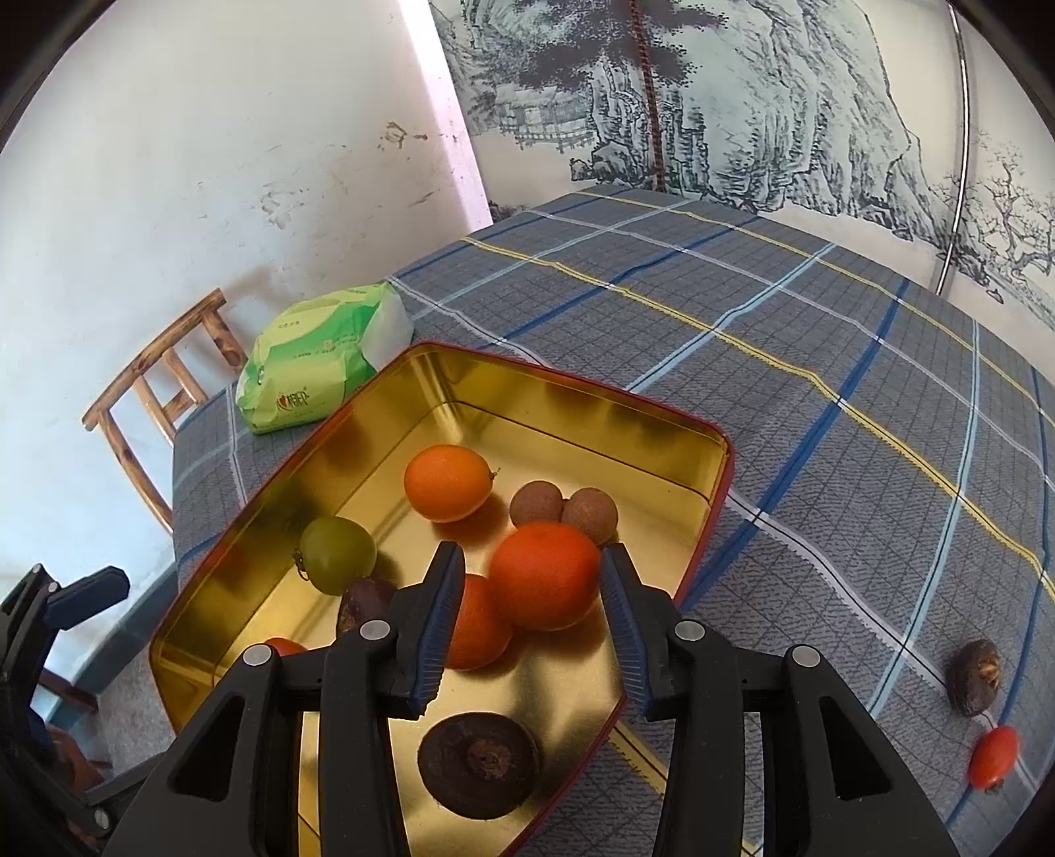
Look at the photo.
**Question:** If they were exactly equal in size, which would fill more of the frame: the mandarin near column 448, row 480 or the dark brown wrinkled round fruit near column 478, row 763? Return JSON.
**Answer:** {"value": "the dark brown wrinkled round fruit"}

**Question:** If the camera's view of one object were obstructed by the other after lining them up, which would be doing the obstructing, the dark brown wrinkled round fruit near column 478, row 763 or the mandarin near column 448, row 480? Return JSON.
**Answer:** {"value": "the dark brown wrinkled round fruit"}

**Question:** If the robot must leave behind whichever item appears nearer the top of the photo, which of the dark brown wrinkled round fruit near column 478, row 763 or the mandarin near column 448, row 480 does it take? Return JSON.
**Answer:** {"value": "the dark brown wrinkled round fruit"}

